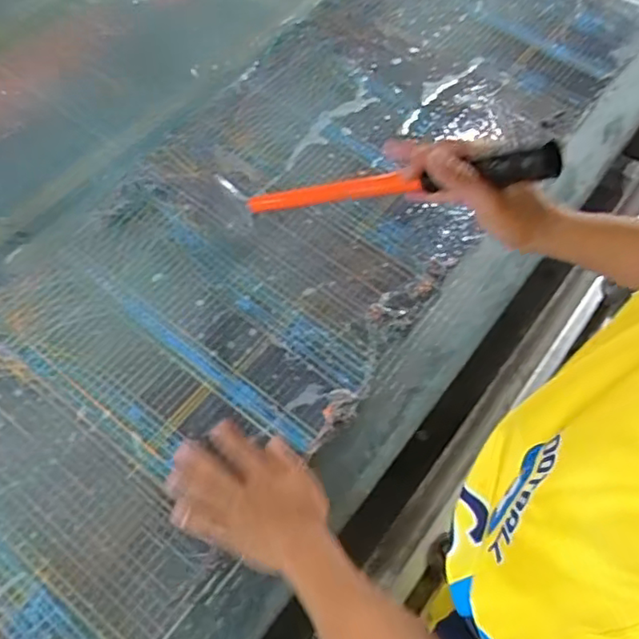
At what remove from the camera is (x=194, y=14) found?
39.94 inches

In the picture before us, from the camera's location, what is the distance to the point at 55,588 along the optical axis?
59.3 cm

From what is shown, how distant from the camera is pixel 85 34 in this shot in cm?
101.1

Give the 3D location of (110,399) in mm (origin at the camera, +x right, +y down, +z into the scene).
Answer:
(-237, 90, 689)

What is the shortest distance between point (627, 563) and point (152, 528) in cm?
51.3

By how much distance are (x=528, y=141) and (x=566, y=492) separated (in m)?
0.739

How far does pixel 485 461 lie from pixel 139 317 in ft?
1.577

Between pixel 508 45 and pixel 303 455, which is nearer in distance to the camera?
pixel 303 455

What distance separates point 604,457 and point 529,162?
251 millimetres

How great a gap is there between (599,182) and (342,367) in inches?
18.58

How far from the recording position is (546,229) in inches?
18.97

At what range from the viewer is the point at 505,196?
1.551ft

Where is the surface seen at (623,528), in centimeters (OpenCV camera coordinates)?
(10.9, 7.5, 21.9)

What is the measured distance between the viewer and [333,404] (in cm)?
68.9

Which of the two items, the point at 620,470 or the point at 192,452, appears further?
the point at 192,452

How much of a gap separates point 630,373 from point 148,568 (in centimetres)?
50.7

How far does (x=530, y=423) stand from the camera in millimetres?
353

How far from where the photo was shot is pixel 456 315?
75.2 centimetres

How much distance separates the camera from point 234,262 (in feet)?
2.576

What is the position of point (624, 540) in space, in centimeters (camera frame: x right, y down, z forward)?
(10.8, 7.8, 21.6)

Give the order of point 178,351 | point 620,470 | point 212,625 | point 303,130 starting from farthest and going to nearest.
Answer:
point 303,130 → point 178,351 → point 212,625 → point 620,470

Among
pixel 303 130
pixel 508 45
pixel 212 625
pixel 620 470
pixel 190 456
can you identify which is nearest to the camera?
pixel 620 470

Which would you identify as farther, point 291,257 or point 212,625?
point 291,257
